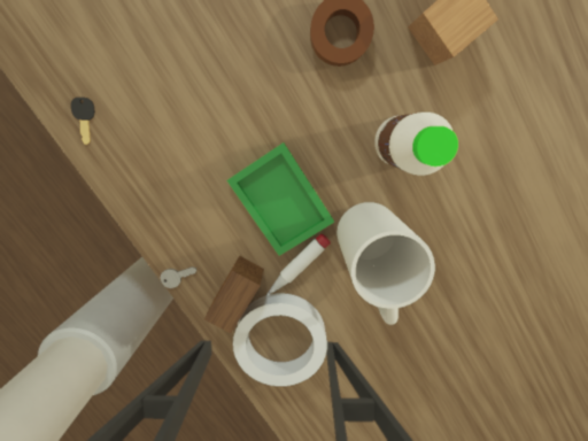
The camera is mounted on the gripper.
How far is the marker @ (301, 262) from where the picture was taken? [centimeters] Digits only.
38.8
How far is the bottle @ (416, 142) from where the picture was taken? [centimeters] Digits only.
27.3
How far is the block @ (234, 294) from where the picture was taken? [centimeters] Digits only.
36.6
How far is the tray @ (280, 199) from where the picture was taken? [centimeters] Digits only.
38.4
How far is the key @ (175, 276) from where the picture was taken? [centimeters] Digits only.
40.6
